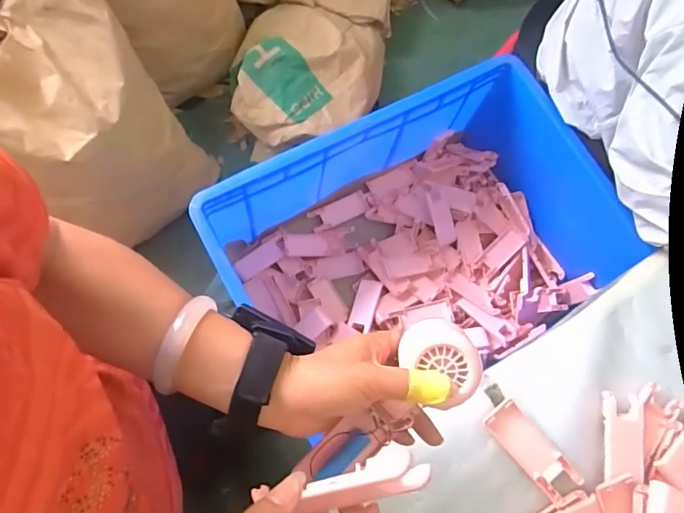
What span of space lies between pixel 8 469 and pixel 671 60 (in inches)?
25.79

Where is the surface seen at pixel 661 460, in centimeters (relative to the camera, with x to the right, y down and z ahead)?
(32.7, 20.9, 49.9)

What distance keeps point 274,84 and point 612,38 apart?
0.794 meters

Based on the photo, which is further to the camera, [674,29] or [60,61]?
[60,61]

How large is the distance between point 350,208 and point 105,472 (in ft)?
2.175

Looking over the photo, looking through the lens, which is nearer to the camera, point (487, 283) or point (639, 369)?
point (639, 369)

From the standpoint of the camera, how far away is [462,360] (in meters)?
0.349

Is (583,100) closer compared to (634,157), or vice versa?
(634,157)

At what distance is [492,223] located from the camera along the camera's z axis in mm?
852

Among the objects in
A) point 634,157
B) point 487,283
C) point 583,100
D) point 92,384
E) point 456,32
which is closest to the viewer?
point 92,384

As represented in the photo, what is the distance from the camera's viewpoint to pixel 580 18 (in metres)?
0.679

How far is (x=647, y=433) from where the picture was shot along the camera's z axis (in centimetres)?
51.1

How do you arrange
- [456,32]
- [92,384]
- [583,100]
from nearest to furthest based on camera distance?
[92,384] < [583,100] < [456,32]

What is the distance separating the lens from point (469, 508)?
48.0 cm

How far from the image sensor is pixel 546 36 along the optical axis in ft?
2.515

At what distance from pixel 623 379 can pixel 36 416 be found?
54.2 centimetres

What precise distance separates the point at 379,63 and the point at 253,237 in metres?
0.799

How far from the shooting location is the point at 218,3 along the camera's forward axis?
3.749 feet

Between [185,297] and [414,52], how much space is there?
1385 millimetres

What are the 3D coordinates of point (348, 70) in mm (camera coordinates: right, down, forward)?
(17, -478, 1253)

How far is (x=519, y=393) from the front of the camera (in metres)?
0.524

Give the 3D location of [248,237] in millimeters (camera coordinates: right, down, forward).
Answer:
(-151, -30, 792)

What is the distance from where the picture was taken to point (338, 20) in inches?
52.94
